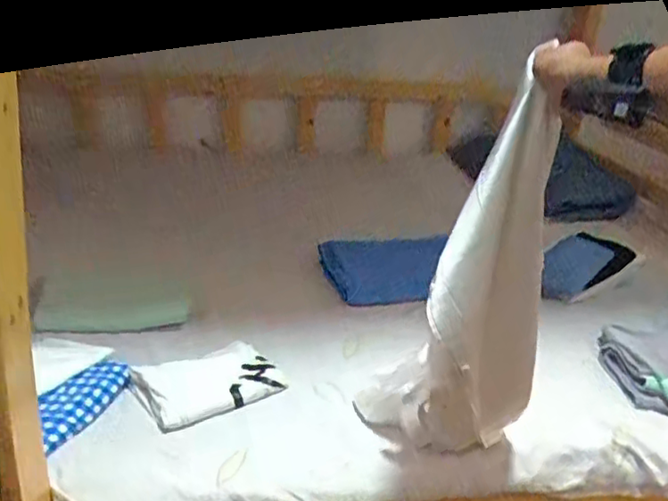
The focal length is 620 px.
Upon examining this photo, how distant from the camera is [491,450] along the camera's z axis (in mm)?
818

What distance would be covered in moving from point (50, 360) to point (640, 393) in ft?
2.710

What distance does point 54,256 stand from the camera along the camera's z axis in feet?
2.602

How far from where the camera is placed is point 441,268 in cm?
65.9

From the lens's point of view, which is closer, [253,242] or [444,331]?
[444,331]

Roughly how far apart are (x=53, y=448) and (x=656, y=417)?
81.2 centimetres

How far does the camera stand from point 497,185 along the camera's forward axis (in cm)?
62.5

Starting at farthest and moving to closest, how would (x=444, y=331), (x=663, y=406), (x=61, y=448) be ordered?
(x=663, y=406), (x=61, y=448), (x=444, y=331)

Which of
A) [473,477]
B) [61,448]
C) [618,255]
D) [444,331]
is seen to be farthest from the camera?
[618,255]

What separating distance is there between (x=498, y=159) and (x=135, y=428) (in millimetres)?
544

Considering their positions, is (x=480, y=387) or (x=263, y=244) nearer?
(x=480, y=387)

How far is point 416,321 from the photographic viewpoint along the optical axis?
965 millimetres

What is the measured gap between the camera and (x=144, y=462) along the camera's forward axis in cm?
74.6

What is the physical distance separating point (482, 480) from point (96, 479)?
476 mm

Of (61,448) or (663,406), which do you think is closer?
(61,448)

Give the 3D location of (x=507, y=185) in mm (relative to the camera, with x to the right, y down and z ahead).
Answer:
(176, -65, 628)

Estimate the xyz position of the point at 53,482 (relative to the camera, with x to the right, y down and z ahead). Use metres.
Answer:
(-0.314, 0.260, 0.695)

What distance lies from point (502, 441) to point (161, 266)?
0.523 meters

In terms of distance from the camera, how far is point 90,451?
74.0cm

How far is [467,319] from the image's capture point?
2.166 feet

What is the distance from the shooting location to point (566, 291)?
1101 millimetres

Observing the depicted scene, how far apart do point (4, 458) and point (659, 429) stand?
82.8cm

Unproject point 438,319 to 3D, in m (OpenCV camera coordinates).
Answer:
(0.111, 0.074, 0.661)
